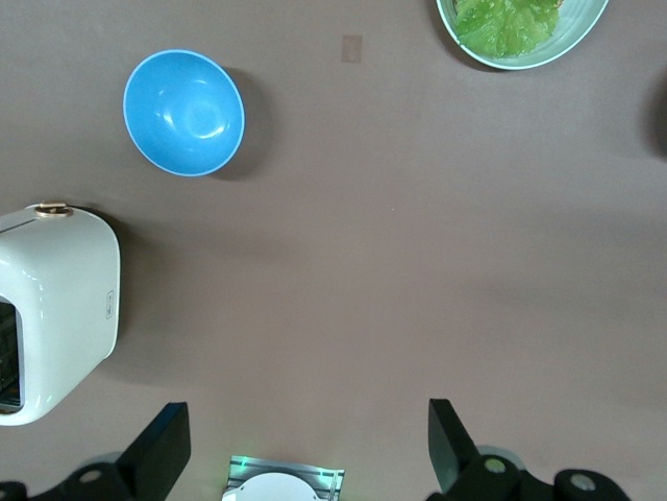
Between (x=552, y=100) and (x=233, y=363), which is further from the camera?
(x=233, y=363)

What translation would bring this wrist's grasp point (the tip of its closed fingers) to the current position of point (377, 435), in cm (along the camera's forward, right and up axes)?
(49.9, 7.8, -23.5)

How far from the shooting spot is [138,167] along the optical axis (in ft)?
1.698

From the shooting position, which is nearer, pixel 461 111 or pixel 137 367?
pixel 461 111

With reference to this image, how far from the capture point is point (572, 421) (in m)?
0.652

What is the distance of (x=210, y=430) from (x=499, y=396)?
18.55 inches

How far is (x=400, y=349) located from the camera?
23.91 inches

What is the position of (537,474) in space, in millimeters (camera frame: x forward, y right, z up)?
(690, 346, -378)

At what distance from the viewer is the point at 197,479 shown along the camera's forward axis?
0.697m

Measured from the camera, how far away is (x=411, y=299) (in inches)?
22.82

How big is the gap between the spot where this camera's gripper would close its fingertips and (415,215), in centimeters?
40.8

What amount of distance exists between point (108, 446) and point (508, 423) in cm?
66.3

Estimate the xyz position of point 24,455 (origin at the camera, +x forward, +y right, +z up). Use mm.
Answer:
(676, -525, -337)

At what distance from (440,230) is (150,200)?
38.8 centimetres

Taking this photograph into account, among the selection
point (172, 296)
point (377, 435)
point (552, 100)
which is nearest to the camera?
point (552, 100)

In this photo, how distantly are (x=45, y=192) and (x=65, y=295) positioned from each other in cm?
17.5

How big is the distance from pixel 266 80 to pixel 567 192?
0.411 meters

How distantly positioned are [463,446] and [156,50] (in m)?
0.526

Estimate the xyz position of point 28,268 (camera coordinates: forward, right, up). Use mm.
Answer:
(403, -310, -14)

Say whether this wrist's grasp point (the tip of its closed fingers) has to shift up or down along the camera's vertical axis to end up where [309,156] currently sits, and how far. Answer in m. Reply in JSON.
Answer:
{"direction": "up", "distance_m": 0.188}

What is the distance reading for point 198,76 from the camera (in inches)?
18.24

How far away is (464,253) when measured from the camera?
0.556 meters

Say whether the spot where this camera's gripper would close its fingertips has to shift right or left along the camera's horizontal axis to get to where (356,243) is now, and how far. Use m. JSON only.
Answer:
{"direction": "right", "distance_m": 0.038}

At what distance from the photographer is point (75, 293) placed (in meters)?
0.460

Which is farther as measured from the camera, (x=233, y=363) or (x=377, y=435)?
(x=377, y=435)

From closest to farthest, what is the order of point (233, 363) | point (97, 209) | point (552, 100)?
point (552, 100)
point (97, 209)
point (233, 363)

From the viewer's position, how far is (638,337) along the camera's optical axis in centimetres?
60.0
